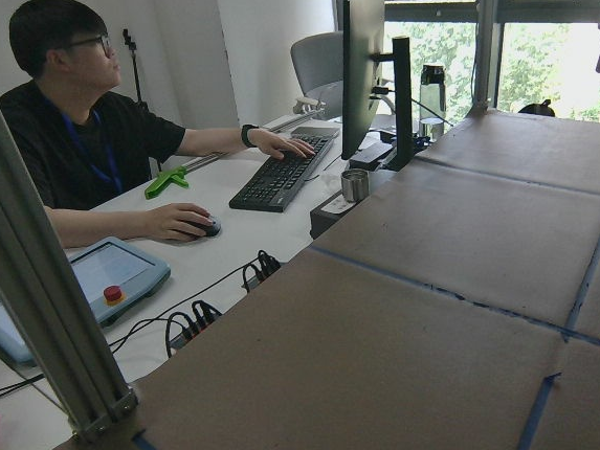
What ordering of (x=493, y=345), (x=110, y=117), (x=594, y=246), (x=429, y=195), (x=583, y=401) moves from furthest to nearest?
(x=110, y=117)
(x=429, y=195)
(x=594, y=246)
(x=493, y=345)
(x=583, y=401)

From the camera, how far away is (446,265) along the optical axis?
75.9 centimetres

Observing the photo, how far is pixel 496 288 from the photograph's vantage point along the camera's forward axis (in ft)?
2.285

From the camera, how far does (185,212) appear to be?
1.101 meters

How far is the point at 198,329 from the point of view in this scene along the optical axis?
719 mm

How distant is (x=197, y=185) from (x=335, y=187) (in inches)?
15.69

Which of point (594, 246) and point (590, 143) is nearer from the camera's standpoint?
point (594, 246)

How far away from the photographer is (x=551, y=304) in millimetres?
655

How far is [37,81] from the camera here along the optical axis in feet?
4.062

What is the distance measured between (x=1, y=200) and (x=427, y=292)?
54.0cm

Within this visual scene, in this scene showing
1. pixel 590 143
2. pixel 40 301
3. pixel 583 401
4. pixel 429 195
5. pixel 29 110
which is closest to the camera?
pixel 40 301

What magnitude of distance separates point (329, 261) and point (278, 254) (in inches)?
9.15

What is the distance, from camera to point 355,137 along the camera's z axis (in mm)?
1066

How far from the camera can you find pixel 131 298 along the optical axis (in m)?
0.899

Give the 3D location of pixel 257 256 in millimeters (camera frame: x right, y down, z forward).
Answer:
(-89, 66, 1009)

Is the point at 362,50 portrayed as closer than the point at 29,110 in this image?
Yes

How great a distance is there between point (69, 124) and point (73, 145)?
5.8cm

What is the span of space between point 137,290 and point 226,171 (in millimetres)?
620

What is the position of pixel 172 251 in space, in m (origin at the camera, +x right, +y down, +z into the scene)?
(-0.279, 0.059, 1.071)

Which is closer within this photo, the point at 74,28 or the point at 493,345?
the point at 493,345

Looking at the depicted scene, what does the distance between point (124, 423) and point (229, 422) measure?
0.119 meters

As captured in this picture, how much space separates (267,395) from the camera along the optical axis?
0.563 meters

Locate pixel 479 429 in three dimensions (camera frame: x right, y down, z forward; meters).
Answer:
(0.185, 0.212, 0.494)
